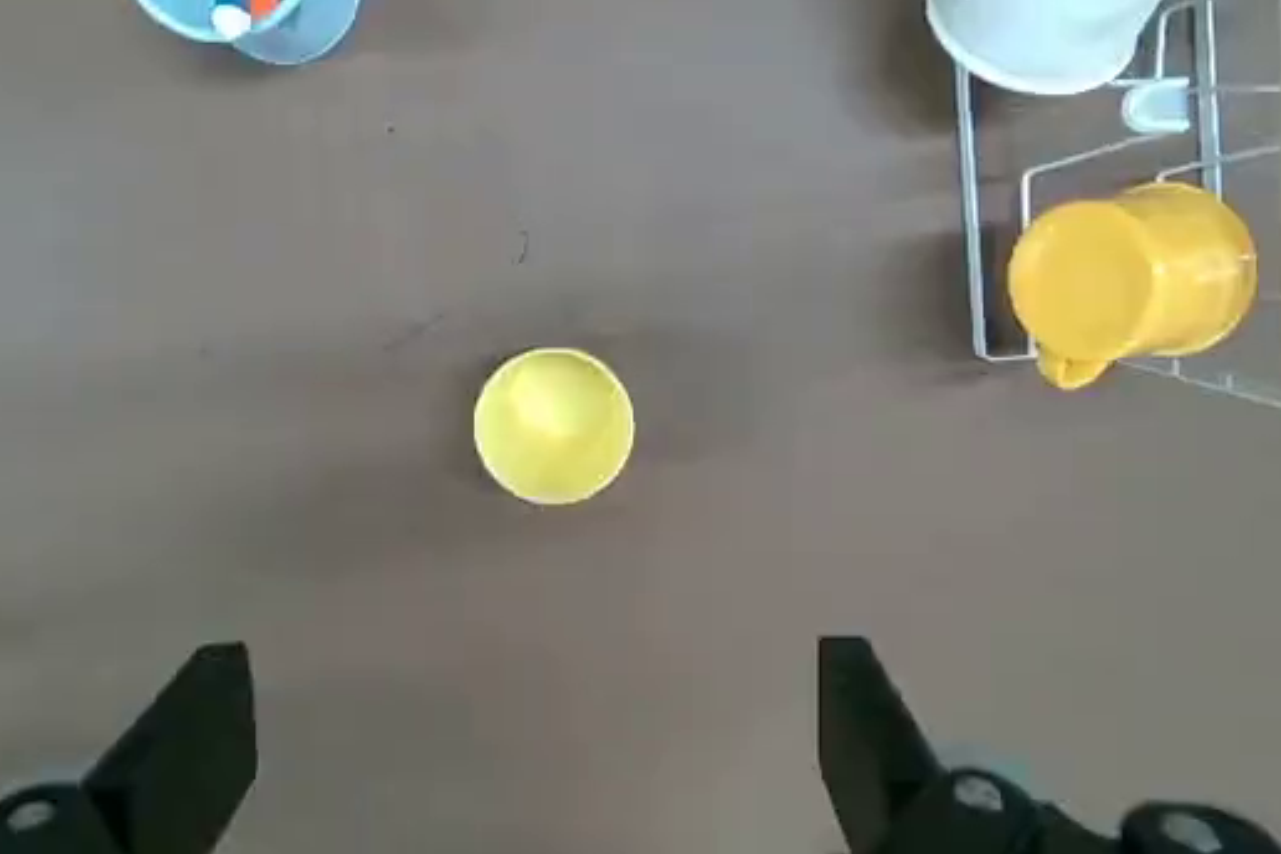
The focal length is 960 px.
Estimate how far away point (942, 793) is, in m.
0.097
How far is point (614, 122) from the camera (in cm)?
52.2
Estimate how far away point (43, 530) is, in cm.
55.5
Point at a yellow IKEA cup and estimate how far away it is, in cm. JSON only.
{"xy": [1143, 271], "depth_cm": 36.7}
